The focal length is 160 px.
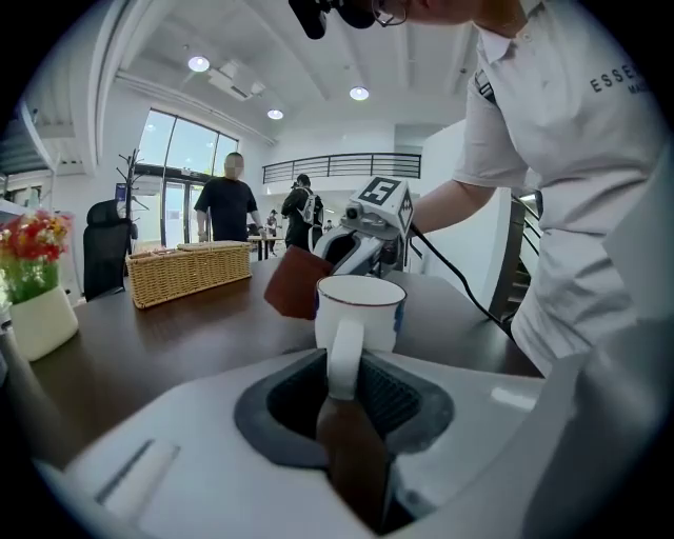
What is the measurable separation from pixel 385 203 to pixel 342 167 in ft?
18.07

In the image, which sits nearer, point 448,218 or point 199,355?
point 199,355

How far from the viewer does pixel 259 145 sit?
4874 mm

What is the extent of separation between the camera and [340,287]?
0.484 ft

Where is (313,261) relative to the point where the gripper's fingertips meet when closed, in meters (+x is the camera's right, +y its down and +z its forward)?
(-0.037, -0.064, 0.073)

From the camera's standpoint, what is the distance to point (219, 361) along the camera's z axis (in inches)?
5.37

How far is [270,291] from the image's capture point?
0.572ft

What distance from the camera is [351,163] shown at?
4.50m

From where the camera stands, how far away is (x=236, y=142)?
4.24 meters

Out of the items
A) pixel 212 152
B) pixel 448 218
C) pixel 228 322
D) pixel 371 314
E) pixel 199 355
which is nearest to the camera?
pixel 371 314

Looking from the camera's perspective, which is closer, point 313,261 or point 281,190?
point 313,261

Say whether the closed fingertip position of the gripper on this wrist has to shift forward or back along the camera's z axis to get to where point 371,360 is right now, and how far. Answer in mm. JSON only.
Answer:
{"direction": "back", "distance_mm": 22}

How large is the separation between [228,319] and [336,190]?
17.795 feet

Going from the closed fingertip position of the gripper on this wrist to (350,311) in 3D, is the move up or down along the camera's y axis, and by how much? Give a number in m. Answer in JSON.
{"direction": "up", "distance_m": 0.024}

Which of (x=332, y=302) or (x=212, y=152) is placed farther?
(x=212, y=152)

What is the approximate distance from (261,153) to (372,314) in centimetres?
753.8

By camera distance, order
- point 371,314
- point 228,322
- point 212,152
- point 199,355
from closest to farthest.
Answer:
point 371,314
point 199,355
point 228,322
point 212,152

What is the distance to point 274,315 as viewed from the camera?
0.821ft

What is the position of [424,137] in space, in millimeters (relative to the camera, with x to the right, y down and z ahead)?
(2488, -3863, 3410)

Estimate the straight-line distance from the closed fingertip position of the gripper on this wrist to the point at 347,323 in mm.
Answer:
15

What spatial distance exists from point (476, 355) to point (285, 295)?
0.867ft

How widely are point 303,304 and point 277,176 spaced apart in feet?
22.52

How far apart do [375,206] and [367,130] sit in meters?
5.82

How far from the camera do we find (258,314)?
248mm

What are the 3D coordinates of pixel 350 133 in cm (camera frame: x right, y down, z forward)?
(37.8, -448.7, 417.0)

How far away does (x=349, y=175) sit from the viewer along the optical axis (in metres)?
4.62

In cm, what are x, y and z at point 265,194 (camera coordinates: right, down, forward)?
(-295.8, -314.2, 575.5)
